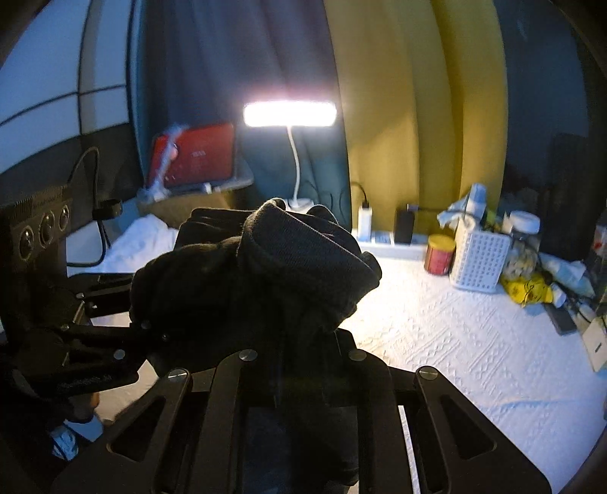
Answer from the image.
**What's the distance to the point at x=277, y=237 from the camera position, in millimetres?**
93 millimetres from the camera.

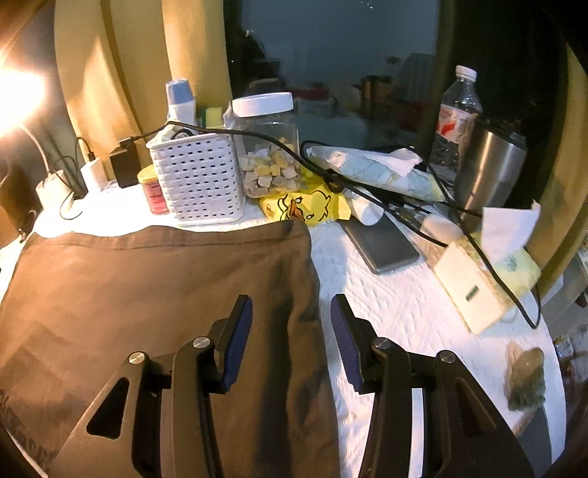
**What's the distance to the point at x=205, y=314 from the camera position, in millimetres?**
172 millimetres from the camera.

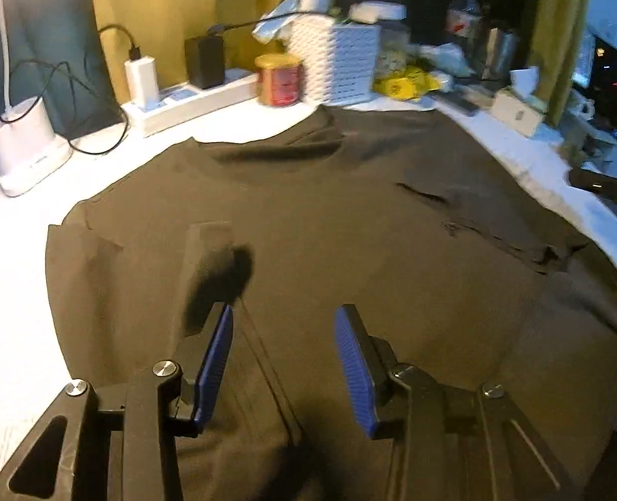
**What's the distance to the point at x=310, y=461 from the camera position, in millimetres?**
128 millimetres from the camera.

